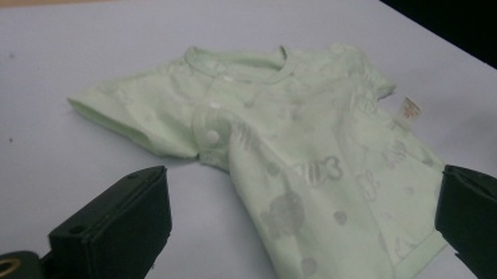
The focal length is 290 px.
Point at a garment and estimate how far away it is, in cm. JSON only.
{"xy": [279, 119], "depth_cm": 23.8}
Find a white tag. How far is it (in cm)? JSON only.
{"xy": [409, 114], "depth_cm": 29.7}
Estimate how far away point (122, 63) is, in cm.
25.4
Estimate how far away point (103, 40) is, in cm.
26.9
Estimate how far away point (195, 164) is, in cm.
19.9
